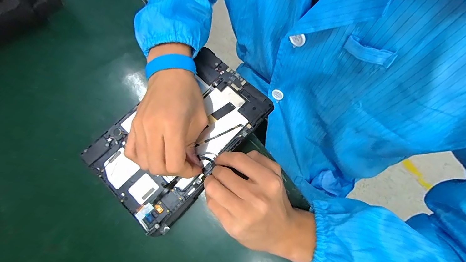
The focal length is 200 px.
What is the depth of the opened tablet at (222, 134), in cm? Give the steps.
Opposite edges: (117, 198), (250, 84)
Physical size ≈ 25.1 cm
Apparent size = √((250 - 117)² + (198 - 84)²) = 175 px
Distance from the camera = focal length · physical size / apparent size = 200 · 25.1 / 175 = 28.7 cm
